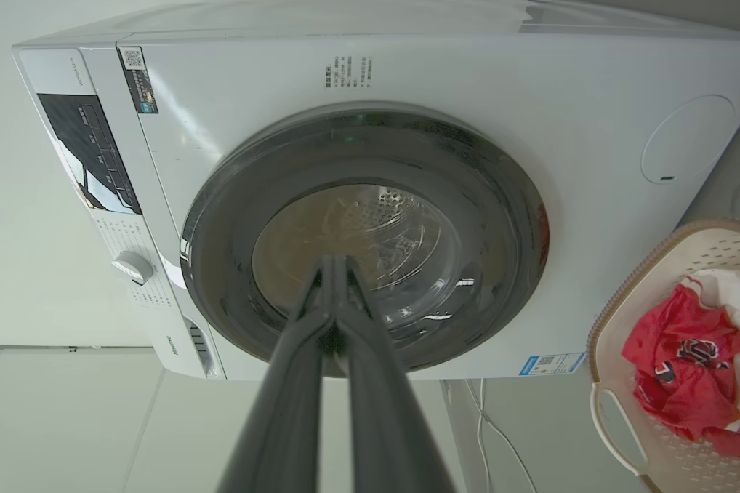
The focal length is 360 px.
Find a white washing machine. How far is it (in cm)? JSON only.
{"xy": [472, 141], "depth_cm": 36.4}
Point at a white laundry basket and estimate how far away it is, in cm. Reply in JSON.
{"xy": [698, 481], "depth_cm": 38.4}
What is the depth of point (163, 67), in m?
0.361
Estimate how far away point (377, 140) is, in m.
0.365
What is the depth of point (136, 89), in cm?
37.5
